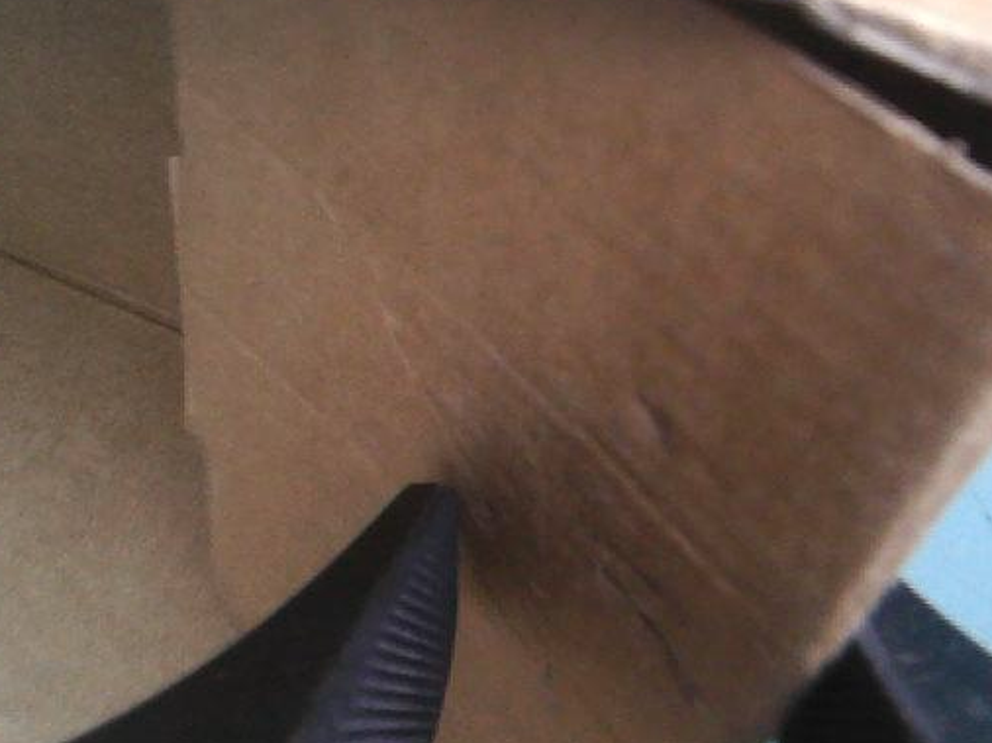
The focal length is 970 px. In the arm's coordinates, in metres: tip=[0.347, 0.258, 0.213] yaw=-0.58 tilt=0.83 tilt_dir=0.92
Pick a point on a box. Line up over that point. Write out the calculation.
Box: pixel (620, 269)
Spot straight below the gripper: (608, 556)
Offset right in the picture ≈ -0.004 m
Offset up in the picture ≈ 0.017 m
Picture right, in the arm's axes = (cos(yaw), sin(yaw)) = (cos(-0.58), sin(-0.58)) = (0.836, -0.548)
Picture up, in the arm's axes = (-sin(yaw), cos(yaw)) = (0.548, 0.836)
Move = offset right × picture right + offset up × picture up = -0.004 × (0.836, -0.548) + 0.017 × (0.548, 0.836) = (0.006, 0.016) m
Target = tip + move = (0.347, 0.258) + (0.006, 0.016) = (0.353, 0.274) m
Length of the move = √(0.006² + 0.016²) = 0.017 m
Lined up before the move (within 0.02 m)? 0.017 < 0.02, so yes
